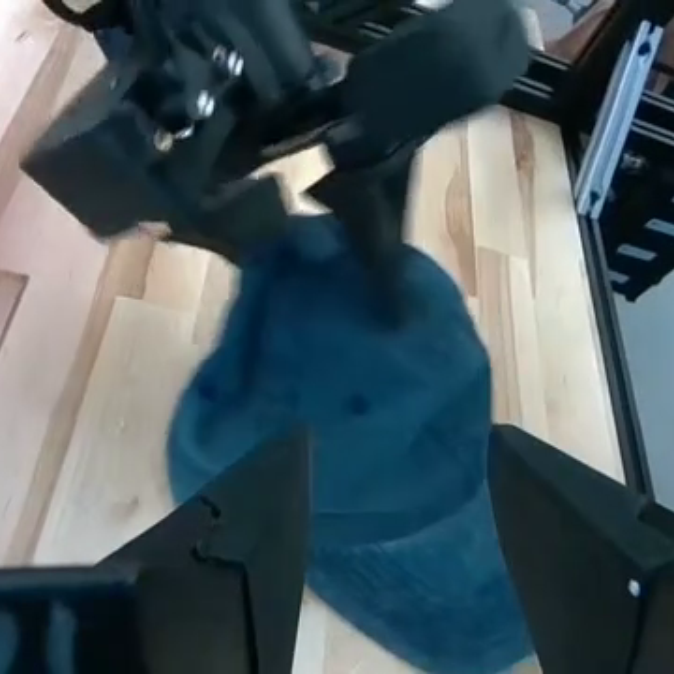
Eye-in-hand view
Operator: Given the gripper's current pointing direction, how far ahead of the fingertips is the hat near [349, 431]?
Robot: ~5.3 in
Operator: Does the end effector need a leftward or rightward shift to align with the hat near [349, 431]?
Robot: Left
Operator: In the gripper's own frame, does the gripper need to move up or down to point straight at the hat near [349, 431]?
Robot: Down
